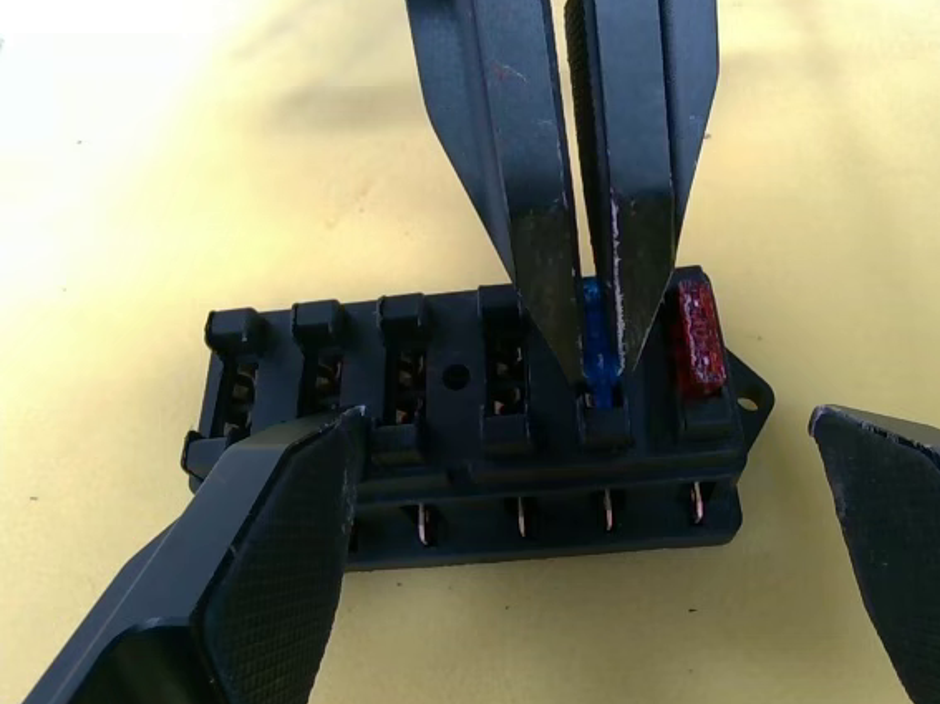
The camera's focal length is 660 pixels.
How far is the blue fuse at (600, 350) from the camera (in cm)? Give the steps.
Actual span ≈ 1.9 cm
Endpoints: (599, 285), (601, 406)
Span in pixels = √((601 − 599)² + (406 − 285)²) = 121 px
Depth = focal length × actual span / span in pixels = 660 × 1.9 / 121 = 10.4 cm
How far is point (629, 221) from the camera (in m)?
0.080
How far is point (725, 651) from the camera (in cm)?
10.9
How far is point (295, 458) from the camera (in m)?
0.075
